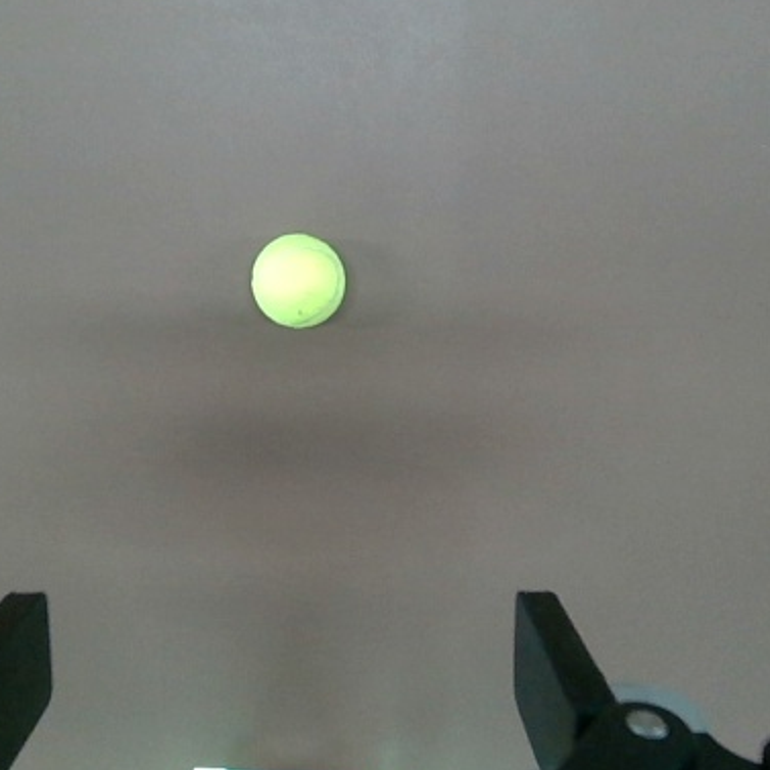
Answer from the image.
Input: What's the spacing between the jaw tips and the tennis ball? A rough figure will do.
Output: 39 centimeters
